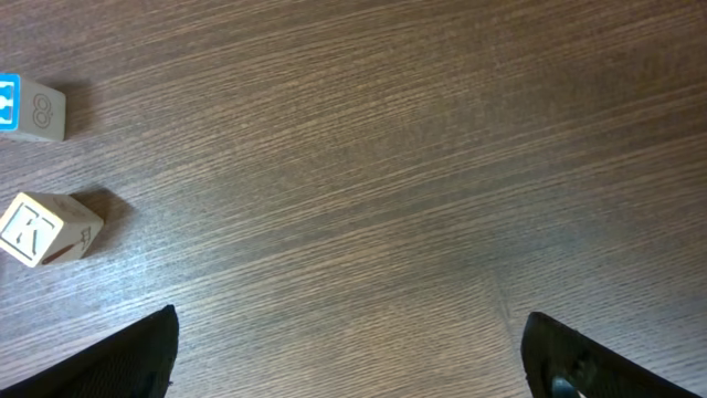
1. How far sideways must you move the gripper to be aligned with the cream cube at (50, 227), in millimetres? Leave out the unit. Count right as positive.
-156
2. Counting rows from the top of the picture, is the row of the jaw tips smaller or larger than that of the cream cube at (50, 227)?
larger
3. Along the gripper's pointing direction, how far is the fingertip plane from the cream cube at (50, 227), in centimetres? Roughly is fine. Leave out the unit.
9
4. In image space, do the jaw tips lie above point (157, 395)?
yes
